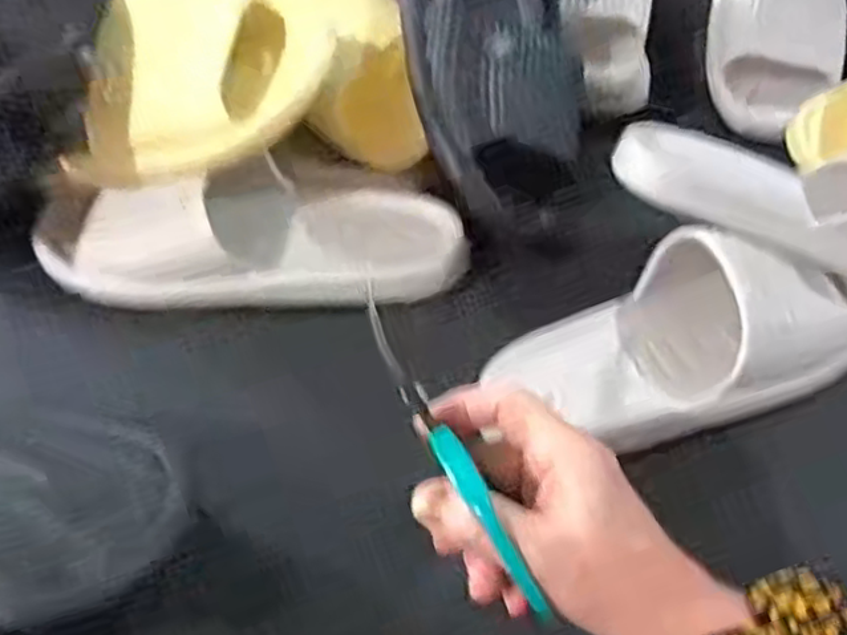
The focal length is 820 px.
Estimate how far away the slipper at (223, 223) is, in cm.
52.2
